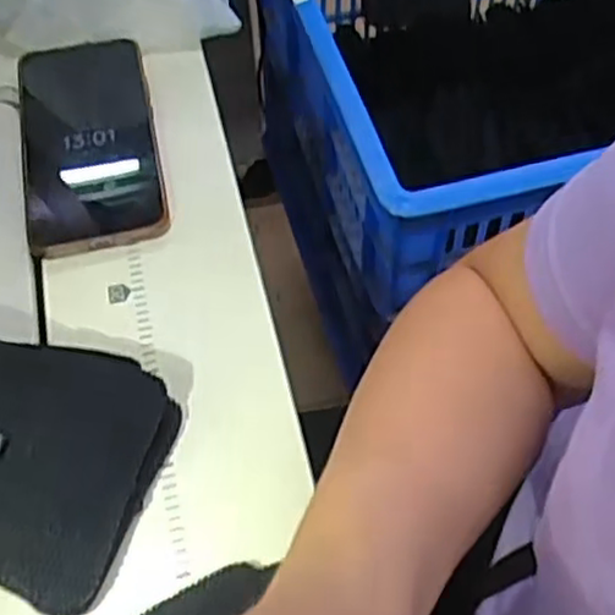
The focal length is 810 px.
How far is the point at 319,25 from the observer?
23.69 inches

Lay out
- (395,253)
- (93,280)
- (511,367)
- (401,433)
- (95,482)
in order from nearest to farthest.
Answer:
(401,433)
(511,367)
(95,482)
(93,280)
(395,253)

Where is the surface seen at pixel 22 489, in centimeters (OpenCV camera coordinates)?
(-11.9, 7.5, 36.2)

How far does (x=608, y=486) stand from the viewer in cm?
24.6

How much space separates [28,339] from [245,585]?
165 mm

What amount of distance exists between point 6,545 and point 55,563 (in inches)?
0.85

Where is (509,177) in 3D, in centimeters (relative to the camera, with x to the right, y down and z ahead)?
(13.7, -8.8, 53.6)

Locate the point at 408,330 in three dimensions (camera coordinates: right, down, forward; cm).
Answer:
(4.4, 1.0, 35.2)

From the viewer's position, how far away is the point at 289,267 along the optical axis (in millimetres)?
1350

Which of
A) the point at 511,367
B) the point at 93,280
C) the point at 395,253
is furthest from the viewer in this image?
the point at 395,253

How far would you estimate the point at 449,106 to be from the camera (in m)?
0.971

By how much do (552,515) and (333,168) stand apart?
1.630ft

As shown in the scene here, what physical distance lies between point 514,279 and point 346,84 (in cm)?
28.4

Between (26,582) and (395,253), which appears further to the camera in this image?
(395,253)

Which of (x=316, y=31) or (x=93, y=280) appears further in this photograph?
(x=316, y=31)

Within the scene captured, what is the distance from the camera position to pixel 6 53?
52.2 centimetres

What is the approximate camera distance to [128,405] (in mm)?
390

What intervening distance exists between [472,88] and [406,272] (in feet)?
1.467

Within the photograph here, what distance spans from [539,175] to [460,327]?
0.233 meters

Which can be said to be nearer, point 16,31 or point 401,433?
point 401,433

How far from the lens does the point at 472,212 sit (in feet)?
1.756

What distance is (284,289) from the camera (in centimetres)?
135.6

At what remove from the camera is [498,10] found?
0.972m
